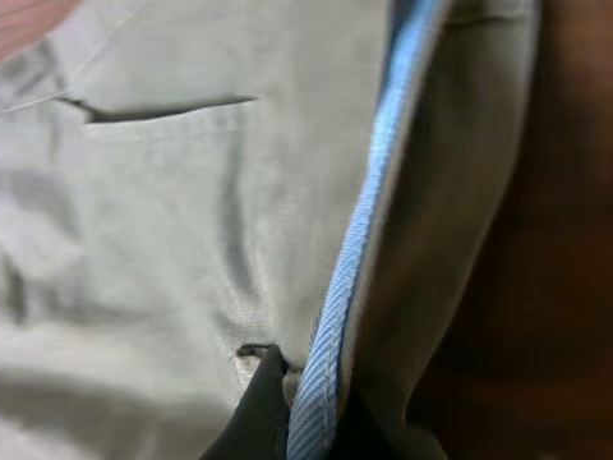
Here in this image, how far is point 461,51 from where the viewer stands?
0.399 ft

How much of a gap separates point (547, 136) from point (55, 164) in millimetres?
238

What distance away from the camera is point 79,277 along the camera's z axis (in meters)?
0.207

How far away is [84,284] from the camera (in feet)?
0.670

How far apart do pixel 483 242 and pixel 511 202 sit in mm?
13

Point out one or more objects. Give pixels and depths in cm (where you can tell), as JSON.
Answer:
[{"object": "blue-lined waistband", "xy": [348, 281]}, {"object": "shorts", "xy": [157, 192], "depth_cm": 18.5}]

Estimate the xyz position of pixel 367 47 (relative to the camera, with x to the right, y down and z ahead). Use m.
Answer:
(0.020, -0.061, 0.139)

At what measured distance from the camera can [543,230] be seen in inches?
4.12

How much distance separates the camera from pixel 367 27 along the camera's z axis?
139 millimetres

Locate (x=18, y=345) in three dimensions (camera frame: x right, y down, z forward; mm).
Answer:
(-158, 64, 226)

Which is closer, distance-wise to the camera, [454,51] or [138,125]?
[454,51]

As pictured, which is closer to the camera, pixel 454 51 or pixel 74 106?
pixel 454 51

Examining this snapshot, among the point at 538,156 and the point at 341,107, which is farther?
the point at 341,107

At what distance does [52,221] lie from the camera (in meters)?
0.226

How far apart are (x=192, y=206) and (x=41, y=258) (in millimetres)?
115

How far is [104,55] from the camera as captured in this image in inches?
8.59

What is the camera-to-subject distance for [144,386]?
6.94 inches

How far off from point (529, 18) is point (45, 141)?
0.248m
